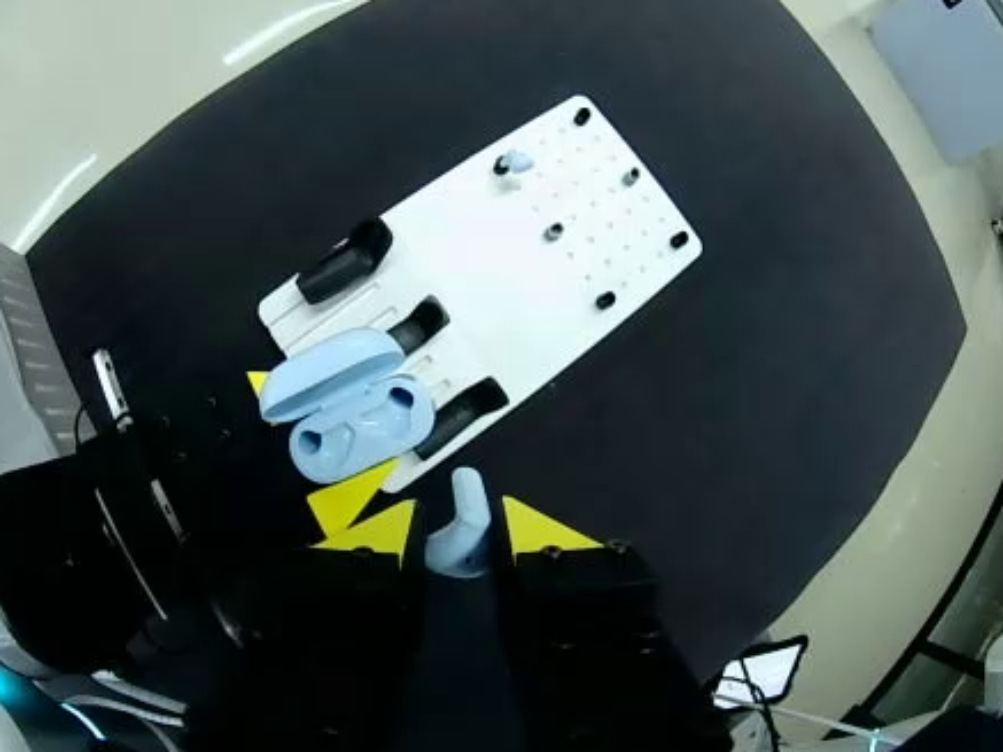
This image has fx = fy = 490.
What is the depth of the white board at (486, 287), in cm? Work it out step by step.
True size ≈ 15.8 cm
Opposite edges: (418, 191), (550, 378)
Size in the image = sqrt((550 - 418)^2 + (378 - 191)^2) = 229 px
Depth = focal length * true size / size in the image = 490 * 15.8 / 229 = 33.8 cm
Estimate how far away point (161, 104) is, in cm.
32.5
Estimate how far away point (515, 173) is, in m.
0.336
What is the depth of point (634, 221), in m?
0.343
